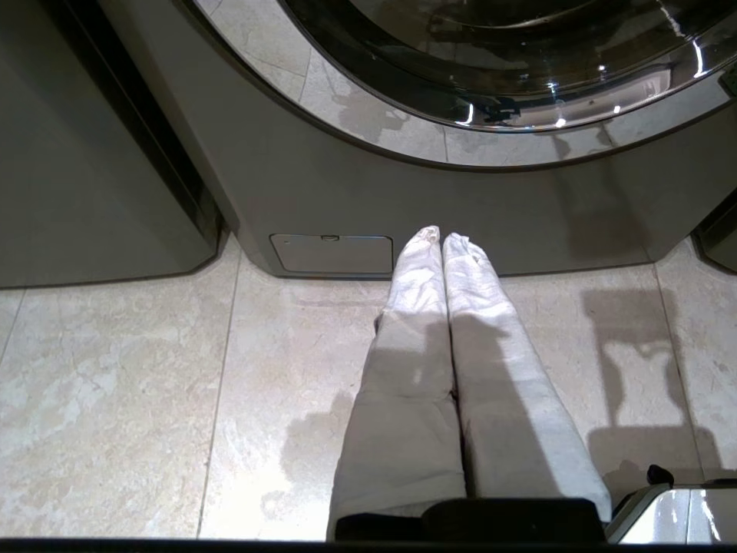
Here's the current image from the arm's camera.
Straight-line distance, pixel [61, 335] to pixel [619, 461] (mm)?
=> 811mm
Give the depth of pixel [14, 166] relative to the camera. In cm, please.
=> 52.3cm
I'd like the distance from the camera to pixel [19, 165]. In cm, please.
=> 52.3cm
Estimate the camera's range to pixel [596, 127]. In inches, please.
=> 17.2in
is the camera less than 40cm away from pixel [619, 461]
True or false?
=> False
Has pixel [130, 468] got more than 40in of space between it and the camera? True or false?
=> False
